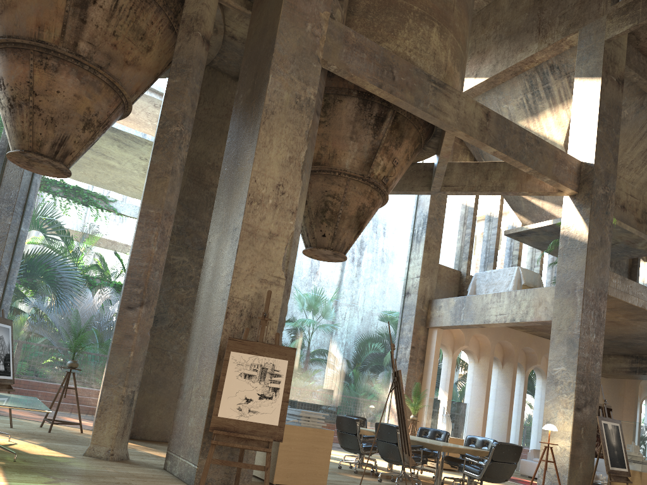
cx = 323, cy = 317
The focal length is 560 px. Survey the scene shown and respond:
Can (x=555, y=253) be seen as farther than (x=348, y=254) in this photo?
No

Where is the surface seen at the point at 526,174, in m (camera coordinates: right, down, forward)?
(4.00, -2.82, 10.96)

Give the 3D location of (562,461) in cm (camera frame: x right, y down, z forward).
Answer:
(418, 252, 972)

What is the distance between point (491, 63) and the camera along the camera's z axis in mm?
13491

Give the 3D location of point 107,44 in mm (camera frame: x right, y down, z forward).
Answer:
(-2832, -3585, 7288)

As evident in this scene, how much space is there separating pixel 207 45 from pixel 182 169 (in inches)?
70.7

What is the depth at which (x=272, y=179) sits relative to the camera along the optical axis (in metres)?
6.19

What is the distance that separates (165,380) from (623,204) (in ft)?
39.7

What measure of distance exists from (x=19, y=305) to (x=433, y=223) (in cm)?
4854

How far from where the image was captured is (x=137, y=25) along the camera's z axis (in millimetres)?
7438

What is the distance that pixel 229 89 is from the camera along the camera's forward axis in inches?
386

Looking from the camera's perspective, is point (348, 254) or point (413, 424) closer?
point (413, 424)

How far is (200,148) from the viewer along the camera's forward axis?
9469 mm

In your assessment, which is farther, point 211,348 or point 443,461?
point 443,461

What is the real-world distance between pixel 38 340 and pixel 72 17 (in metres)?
36.3

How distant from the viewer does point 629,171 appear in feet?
46.5

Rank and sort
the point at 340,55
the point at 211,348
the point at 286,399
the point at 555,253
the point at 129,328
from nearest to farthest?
the point at 286,399 → the point at 211,348 → the point at 129,328 → the point at 340,55 → the point at 555,253

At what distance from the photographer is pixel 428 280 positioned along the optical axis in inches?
560

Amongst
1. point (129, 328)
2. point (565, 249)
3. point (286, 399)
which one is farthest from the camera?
point (565, 249)

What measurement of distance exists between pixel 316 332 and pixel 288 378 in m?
50.0

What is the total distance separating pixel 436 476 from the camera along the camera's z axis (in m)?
8.27

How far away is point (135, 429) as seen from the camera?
8998 millimetres

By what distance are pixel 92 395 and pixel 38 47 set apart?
31.5 meters
